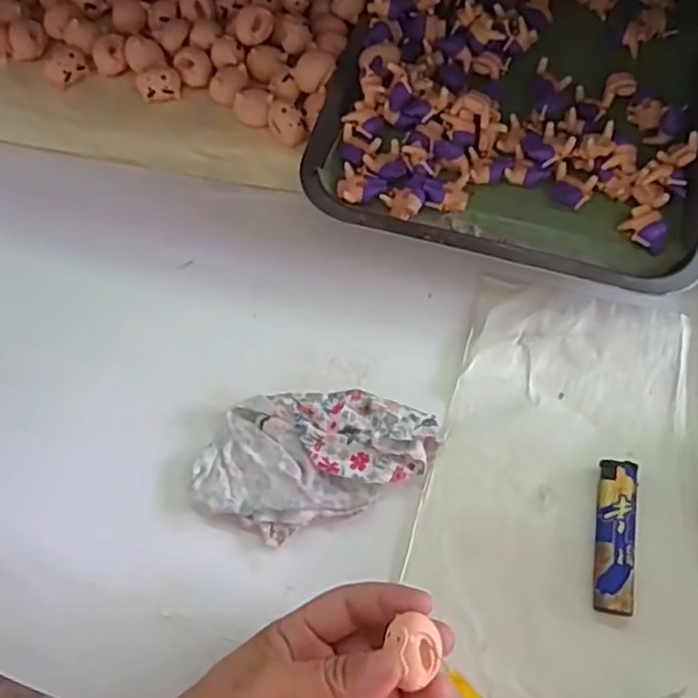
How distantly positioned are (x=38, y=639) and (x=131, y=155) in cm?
31.8

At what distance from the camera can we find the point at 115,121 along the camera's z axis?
0.494 metres

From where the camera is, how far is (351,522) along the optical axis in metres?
0.379

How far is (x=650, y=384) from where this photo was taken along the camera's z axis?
0.411 m

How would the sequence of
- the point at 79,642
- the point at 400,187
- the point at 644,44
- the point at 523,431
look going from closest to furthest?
the point at 79,642
the point at 523,431
the point at 400,187
the point at 644,44

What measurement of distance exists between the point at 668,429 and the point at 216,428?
26.5cm

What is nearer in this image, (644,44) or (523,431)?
(523,431)

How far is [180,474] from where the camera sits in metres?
0.384

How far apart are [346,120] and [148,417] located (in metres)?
0.236

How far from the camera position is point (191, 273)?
448 millimetres

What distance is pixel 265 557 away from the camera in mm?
372

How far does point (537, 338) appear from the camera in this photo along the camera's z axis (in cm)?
42.5

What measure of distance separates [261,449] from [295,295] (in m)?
0.108

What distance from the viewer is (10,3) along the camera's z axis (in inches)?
20.44

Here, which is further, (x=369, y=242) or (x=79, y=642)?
(x=369, y=242)

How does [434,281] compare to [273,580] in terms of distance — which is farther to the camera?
[434,281]

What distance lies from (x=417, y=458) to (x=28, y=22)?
418 millimetres

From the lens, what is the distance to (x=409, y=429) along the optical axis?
383 millimetres

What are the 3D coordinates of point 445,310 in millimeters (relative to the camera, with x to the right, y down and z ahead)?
(62, -25, 437)

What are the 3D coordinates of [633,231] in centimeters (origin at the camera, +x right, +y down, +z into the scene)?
(18.2, -7.5, 43.5)

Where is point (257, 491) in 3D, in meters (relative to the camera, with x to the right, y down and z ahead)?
(-0.051, 0.079, 0.377)

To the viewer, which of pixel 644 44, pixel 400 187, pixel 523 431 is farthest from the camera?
pixel 644 44

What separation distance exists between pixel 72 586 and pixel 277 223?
252 millimetres
